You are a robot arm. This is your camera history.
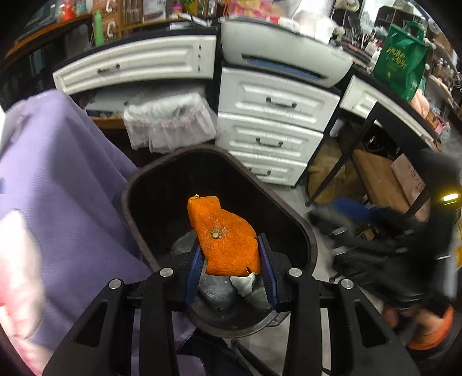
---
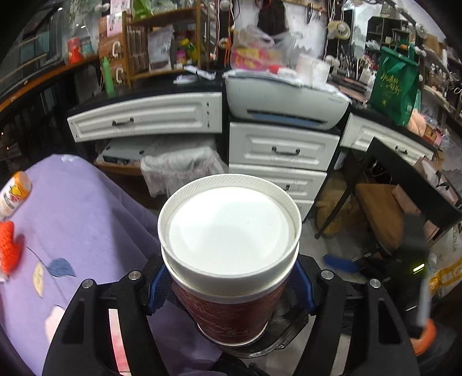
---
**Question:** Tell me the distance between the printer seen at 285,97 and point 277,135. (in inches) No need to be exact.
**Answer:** approx. 6 inches

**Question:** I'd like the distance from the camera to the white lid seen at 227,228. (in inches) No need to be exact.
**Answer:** approx. 3 inches

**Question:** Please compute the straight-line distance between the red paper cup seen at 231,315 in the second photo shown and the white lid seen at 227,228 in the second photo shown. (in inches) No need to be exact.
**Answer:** approx. 2 inches

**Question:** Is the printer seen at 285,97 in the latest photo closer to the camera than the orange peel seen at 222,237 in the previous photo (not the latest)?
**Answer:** no

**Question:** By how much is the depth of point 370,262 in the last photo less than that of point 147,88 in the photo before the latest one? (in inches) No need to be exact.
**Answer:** 18 inches

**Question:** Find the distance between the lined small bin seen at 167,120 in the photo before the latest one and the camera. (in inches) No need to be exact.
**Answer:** approx. 23 inches

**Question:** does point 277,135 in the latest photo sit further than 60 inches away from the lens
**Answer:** no

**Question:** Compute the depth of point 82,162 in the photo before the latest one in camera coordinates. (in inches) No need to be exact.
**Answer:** approx. 5 inches

